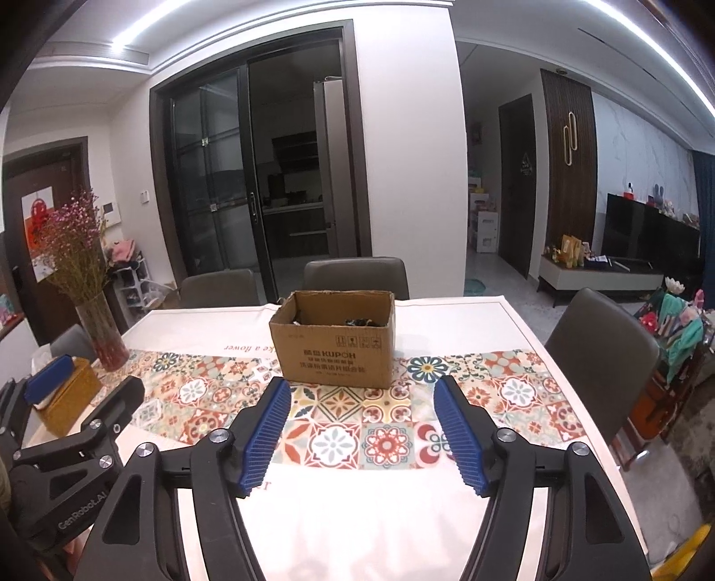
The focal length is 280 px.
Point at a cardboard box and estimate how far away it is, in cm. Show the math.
Position in the image: (321, 350)
Opposite edges: (272, 339), (394, 339)
Span in pixels = 394 - 272 = 122 px
Real span ≈ 23.7 cm
Depth = focal length * real span / span in pixels = 280 * 23.7 / 122 = 54.4 cm
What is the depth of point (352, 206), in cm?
167.7
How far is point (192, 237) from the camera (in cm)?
181.3
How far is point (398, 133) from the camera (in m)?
1.322
